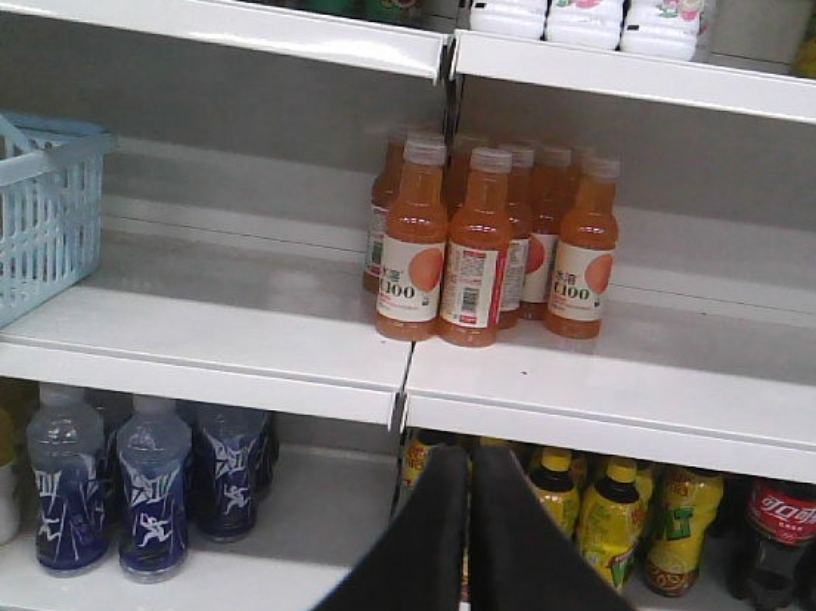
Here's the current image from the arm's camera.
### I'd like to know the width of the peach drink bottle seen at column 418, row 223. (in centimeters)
5.9 centimeters.

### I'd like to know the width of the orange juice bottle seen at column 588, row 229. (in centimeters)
5.8 centimeters.

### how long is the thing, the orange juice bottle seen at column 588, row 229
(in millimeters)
196 millimeters.

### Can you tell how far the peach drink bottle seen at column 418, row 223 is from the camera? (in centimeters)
70.5 centimeters.

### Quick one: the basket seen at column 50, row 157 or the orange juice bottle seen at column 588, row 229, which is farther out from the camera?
The orange juice bottle.

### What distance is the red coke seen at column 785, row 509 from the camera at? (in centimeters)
83.0 centimeters.

